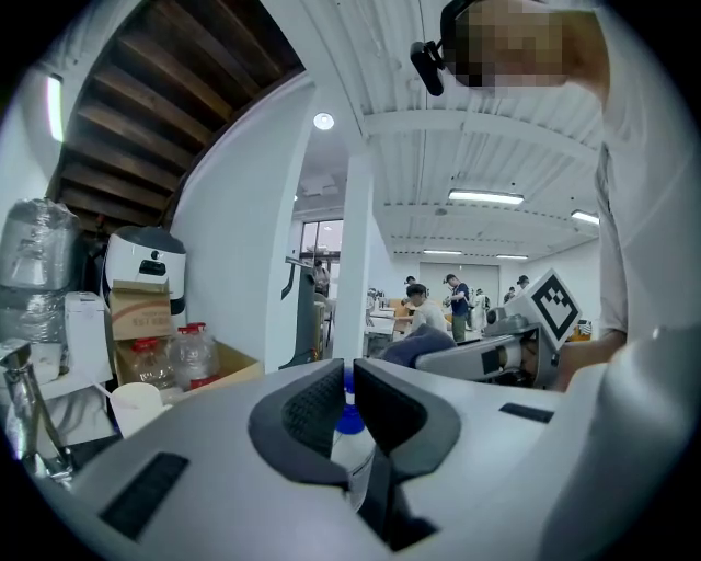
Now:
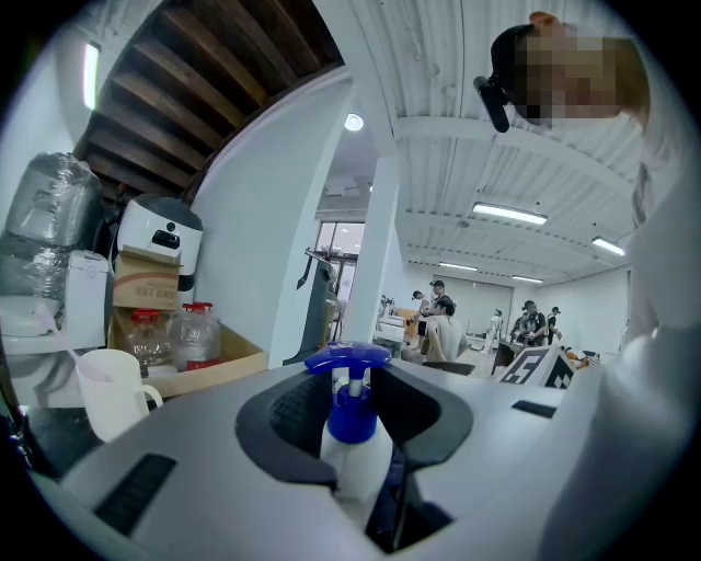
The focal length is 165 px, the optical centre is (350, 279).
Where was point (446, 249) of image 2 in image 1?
[428, 236]
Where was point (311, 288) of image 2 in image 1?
[298, 294]
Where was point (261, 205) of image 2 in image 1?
[238, 222]
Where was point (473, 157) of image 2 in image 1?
[444, 145]
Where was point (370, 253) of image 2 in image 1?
[351, 251]
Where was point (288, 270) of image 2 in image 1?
[271, 280]
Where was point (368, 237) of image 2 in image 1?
[348, 235]
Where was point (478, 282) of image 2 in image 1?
[463, 264]
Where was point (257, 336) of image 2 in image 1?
[251, 348]
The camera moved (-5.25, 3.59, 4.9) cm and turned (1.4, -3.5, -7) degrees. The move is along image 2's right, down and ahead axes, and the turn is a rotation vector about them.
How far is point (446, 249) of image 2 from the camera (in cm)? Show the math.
Same point in image 1: (428, 236)
Lens distortion: too large to triangulate
Estimated depth ≈ 388.8 cm
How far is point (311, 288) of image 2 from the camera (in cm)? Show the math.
Same point in image 1: (298, 294)
Lens distortion: small
Corrected for the turn = (298, 294) rotated by (-1.4, 3.5, 7) degrees = (307, 292)
Disparity in x = 307 − 311 = -4 px, too small to triangulate
Estimated depth ≈ 124.1 cm
